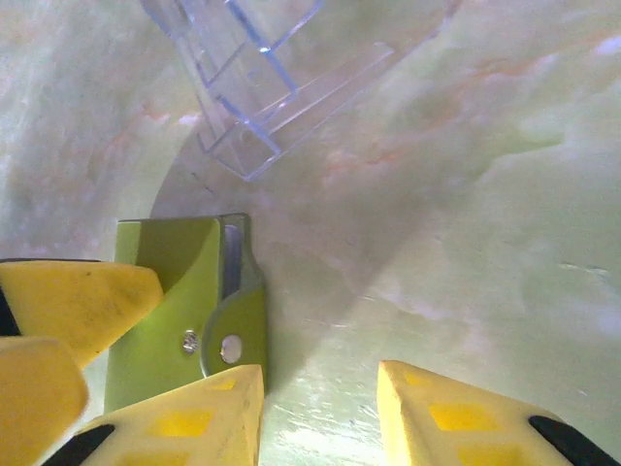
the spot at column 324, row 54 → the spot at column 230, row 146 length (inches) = 2.3
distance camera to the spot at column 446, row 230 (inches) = 5.0
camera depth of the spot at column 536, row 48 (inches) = 4.7
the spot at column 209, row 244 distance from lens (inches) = 6.1
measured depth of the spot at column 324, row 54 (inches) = 6.2
